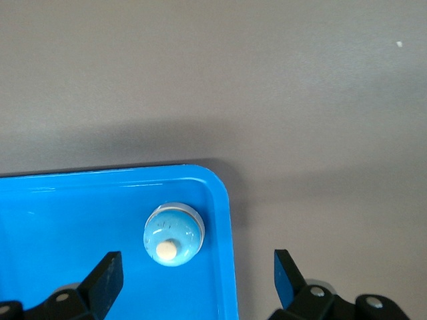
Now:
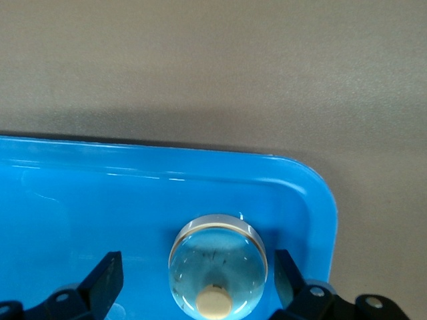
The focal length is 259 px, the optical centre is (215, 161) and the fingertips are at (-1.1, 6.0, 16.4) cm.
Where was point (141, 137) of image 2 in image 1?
[117, 163]
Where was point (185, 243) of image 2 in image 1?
[150, 221]
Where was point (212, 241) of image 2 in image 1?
[163, 217]
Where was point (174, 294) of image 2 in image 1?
[146, 250]
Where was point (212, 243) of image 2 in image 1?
[163, 218]
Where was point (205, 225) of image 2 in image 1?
[160, 209]
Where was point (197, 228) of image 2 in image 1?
[157, 212]
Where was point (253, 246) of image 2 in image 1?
[188, 216]
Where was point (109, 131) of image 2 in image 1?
[99, 162]
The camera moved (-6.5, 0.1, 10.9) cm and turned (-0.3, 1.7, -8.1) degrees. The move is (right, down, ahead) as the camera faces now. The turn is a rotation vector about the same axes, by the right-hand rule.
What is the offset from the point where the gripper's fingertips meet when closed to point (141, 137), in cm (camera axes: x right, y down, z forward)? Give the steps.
Same point in image 1: (117, 163)
Lens distortion: small
With the camera's turn undone = (117, 163) rotated by (0.3, -1.7, 8.1) degrees = (109, 147)
Disparity in x = 109 - 141 = -32 px
Pixels from centre = 109 - 215 = -106 px
Depth = (focal length × move right - pixels from centre × move ahead) / disparity = (259 × (-6.5) - (-106) × 10.9) / (-32) = (-1683.5 - (-1155.4)) / (-32) = -528.1 / (-32) = 16.5 cm
Right of the camera = (x - centre x) × depth / focal length = (141 - 215) × 16.5 / 259 = -4.7 cm
Down from the camera = (y - centre y) × depth / focal length = (137 - 161) × 16.5 / 259 = -1.5 cm
Offset = (right, down, depth) - fingertips = (-4.7, -1.5, 16.5) - (-1.1, 6.0, 16.4) = (-3.6, -7.5, 0.1) cm
Would the fingertips close on that exact spot? no
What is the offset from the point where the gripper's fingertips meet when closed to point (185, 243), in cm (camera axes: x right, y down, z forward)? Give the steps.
Same point in image 1: (150, 221)
Lens distortion: small
With the camera's turn undone = (150, 221) rotated by (0.3, -1.7, 8.1) degrees = (134, 210)
Disparity in x = 134 - 185 = -51 px
Pixels from centre = 134 - 215 = -81 px
Depth = (focal length × move right - pixels from centre × move ahead) / disparity = (259 × (-6.5) - (-81) × 10.9) / (-51) = (-1683.5 - (-882.9)) / (-51) = -800.6 / (-51) = 15.7 cm
Right of the camera = (x - centre x) × depth / focal length = (185 - 215) × 15.7 / 259 = -1.8 cm
Down from the camera = (y - centre y) × depth / focal length = (243 - 161) × 15.7 / 259 = 5.0 cm
Offset = (right, down, depth) - fingertips = (-1.8, 5.0, 15.7) - (-1.1, 6.0, 16.4) = (-0.7, -1.0, -0.7) cm
Would the fingertips close on that exact spot? maybe
